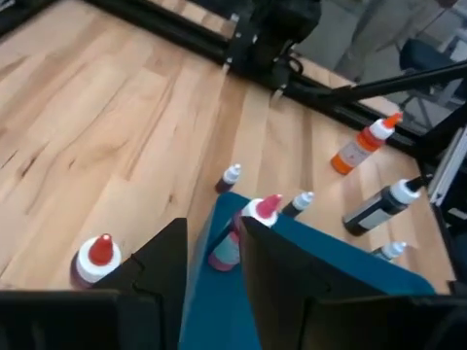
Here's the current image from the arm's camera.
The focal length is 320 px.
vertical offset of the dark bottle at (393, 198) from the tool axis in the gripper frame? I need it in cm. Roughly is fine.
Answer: It's 10 centimetres down in the gripper's frame.
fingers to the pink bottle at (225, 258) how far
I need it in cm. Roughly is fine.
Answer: About 21 centimetres straight-line.
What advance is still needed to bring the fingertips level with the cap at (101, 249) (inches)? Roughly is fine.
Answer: Still 3 inches.
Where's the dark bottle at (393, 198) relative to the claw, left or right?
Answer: Right, judging by the image.
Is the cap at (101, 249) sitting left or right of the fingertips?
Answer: Left!
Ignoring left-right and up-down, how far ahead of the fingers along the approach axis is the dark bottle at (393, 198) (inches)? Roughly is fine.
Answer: It's 10 inches.
